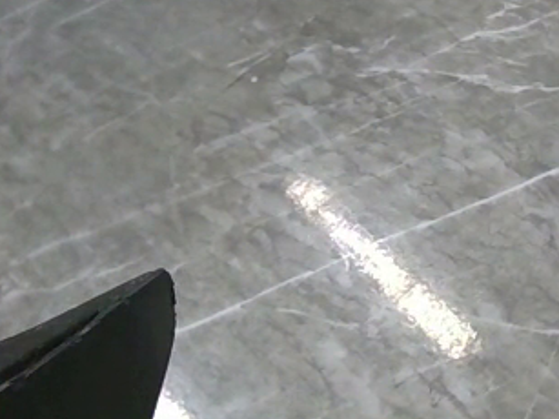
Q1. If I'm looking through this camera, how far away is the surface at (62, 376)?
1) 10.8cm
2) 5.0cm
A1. 1

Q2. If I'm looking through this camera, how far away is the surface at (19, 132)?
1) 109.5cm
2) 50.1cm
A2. 2

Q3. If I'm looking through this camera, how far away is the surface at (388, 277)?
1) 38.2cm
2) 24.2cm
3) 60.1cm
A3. 1

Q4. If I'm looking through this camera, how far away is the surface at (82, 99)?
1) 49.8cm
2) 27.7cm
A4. 1

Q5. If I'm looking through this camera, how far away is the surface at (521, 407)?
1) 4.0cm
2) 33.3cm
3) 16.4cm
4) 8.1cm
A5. 2

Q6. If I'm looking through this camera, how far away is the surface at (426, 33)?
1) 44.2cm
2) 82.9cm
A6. 1

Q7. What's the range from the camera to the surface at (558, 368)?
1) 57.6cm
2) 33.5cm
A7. 2

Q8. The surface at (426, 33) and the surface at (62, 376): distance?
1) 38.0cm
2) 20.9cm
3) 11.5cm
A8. 1

